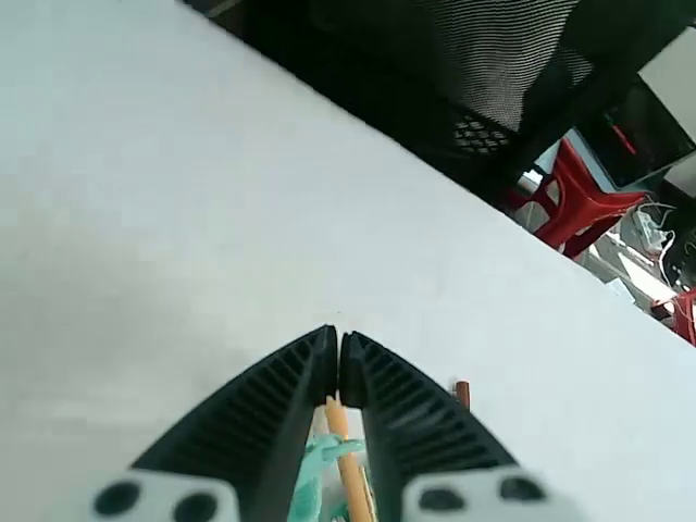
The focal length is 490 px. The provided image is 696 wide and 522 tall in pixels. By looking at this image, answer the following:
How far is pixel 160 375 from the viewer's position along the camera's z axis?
0.898 ft

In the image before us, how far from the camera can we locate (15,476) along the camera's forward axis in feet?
0.74

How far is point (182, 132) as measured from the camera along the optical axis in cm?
35.6

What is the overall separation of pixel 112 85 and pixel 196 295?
0.17 metres

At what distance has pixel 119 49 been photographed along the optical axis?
0.37 meters

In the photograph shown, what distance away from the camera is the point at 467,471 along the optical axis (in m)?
0.08

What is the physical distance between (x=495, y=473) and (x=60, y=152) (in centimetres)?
32.7

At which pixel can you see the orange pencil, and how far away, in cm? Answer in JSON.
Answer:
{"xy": [339, 422], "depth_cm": 29.6}

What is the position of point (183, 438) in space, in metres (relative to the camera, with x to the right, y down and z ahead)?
(-0.032, 0.032, 0.089)

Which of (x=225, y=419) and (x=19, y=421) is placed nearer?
(x=225, y=419)

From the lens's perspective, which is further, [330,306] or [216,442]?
[330,306]

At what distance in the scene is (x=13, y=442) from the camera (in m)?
0.23

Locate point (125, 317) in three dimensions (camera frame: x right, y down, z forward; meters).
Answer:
(-0.132, 0.032, 0.280)

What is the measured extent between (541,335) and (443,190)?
0.15m

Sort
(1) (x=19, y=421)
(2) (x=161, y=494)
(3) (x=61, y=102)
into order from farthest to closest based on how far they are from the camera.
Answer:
(3) (x=61, y=102), (1) (x=19, y=421), (2) (x=161, y=494)

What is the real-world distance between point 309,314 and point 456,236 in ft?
0.54

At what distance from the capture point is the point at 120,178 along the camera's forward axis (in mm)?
318

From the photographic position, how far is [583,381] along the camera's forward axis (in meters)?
0.42
